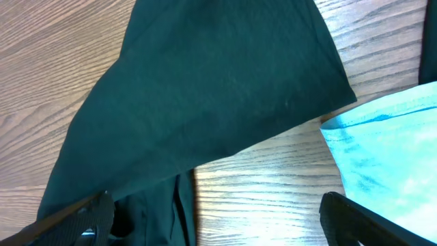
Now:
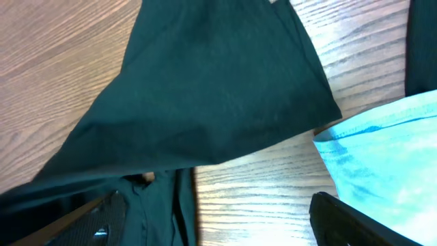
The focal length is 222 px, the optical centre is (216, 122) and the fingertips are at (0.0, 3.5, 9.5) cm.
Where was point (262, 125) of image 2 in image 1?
[272, 112]
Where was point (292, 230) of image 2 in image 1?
[293, 219]
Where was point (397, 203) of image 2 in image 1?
[403, 193]
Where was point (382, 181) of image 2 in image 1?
[388, 171]
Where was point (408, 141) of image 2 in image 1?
[418, 130]
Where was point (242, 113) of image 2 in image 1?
[250, 100]
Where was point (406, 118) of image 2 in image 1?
[418, 107]
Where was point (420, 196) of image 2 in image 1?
[426, 188]
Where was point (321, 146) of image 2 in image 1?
[328, 134]
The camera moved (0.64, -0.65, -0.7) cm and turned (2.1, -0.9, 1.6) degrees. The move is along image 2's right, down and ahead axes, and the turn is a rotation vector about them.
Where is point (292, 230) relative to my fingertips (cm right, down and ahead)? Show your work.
In image 1: (293, 219)
Lens distortion: small
With the camera's turn undone = (293, 219) rotated by (-2.1, 0.9, -1.6) degrees = (301, 227)
Parallax in x = 301 − 292 = 9 px, too small to triangulate
Estimated depth ≈ 21.7 cm
Right of the camera ≈ 7.5 cm
Down from the camera ≈ 10.7 cm
From the fingertips = (right, down, depth) − fingertips = (7.5, 10.7, 21.7) − (0.0, 3.5, 9.5) = (7.5, 7.2, 12.2) cm
Is that point where the fingertips would close? no
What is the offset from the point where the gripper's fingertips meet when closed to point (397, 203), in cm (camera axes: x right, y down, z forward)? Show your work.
In image 1: (403, 193)
Lens distortion: small
With the camera's turn undone = (403, 193) rotated by (-2.1, 0.9, -1.6) degrees = (413, 198)
Parallax in x = 413 − 397 = 16 px
Pixels from centre = 413 − 216 = 197 px
Depth = (focal length × move right − pixels from centre × move ahead) ÷ parallax = (222 × 0.64 − 197 × (-0.7)) ÷ 16 = (142.08 − (-137.9)) ÷ 16 = 279.98 ÷ 16 = 17.5 cm
Right of the camera ≈ 14.5 cm
Down from the camera ≈ 6.5 cm
From the fingertips = (right, down, depth) − fingertips = (14.5, 6.5, 17.5) − (0.0, 3.5, 9.5) = (14.5, 3.0, 8.0) cm
Is that point where the fingertips would close? no
